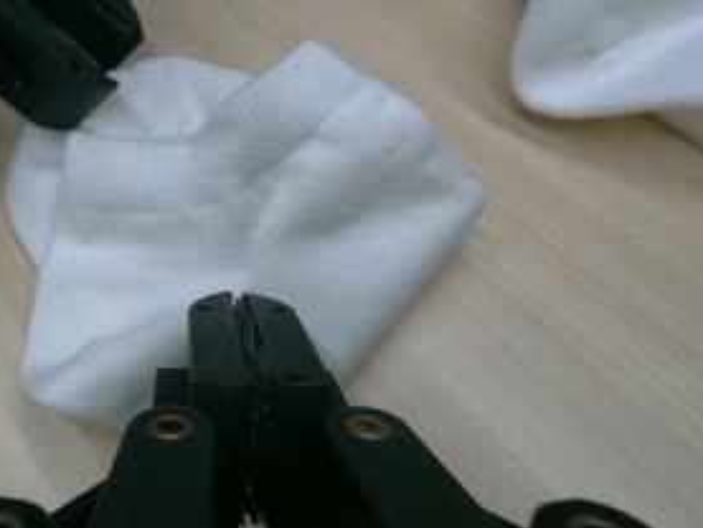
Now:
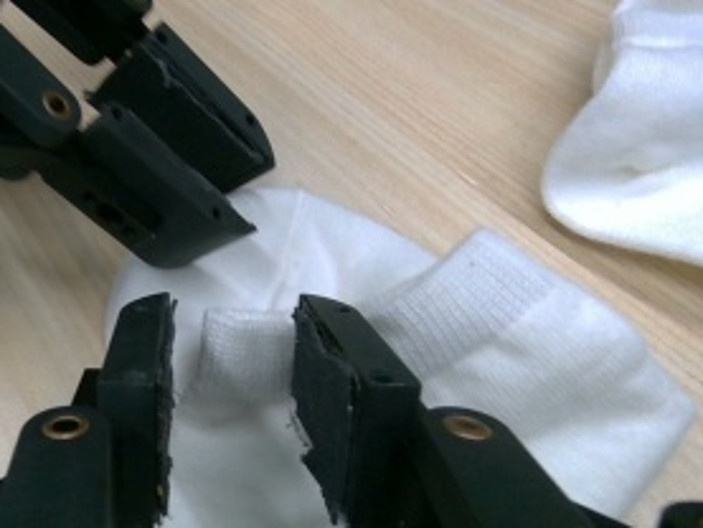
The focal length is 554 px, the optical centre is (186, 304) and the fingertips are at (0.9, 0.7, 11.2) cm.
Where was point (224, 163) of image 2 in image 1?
[98, 39]
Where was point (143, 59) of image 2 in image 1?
out of view
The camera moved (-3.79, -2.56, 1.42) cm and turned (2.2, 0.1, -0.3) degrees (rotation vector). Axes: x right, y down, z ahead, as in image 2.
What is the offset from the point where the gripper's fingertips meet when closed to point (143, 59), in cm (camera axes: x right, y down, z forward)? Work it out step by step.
Same point in image 1: out of view, so can't triangulate
Estimated depth: about 11.6 cm
Right of the camera = (x - centre x) * depth / focal length = (143 - 186) * 11.6 / 554 = -0.9 cm
Down from the camera = (y - centre y) * depth / focal length = (59 - 304) * 11.6 / 554 = -5.1 cm
Offset = (right, down, depth) - fingertips = (-0.9, -5.1, 11.6) - (0.9, 0.7, 11.2) = (-1.8, -5.8, 0.4) cm
Is that point where the fingertips would close? no
